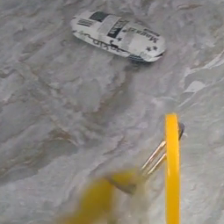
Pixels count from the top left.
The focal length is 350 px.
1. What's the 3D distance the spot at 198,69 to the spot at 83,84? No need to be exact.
19 centimeters
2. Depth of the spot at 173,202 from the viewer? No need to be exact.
8 centimeters
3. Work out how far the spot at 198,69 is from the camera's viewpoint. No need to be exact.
56 centimeters
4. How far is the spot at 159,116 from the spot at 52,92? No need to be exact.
17 centimeters
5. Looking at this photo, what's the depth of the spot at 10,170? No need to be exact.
49 centimeters
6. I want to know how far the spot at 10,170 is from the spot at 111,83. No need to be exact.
20 centimeters
